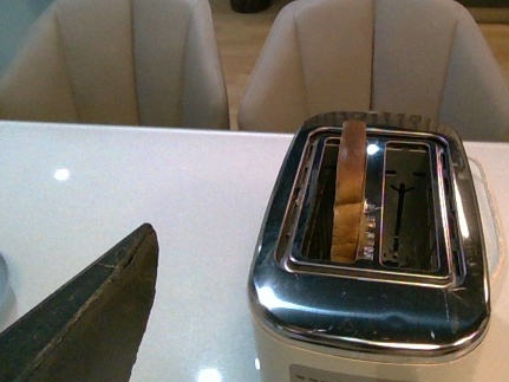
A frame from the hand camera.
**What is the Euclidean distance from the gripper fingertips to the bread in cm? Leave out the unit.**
21.6

